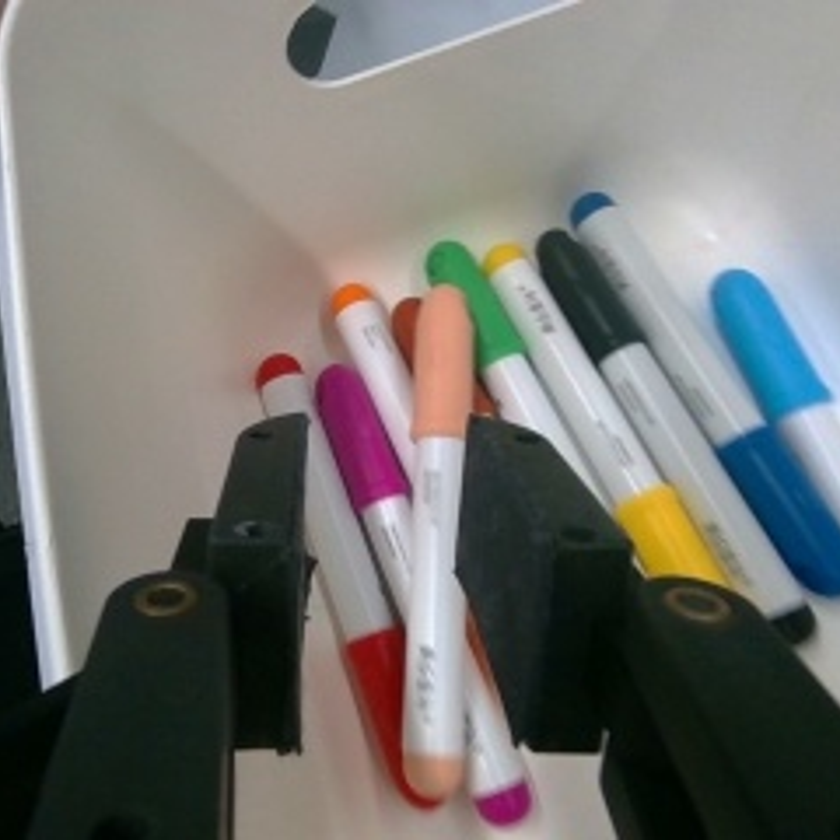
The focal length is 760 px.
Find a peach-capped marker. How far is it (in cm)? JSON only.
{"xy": [442, 344], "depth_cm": 22.0}
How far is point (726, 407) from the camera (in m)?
0.209
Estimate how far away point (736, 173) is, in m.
0.224
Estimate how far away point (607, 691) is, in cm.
7.5
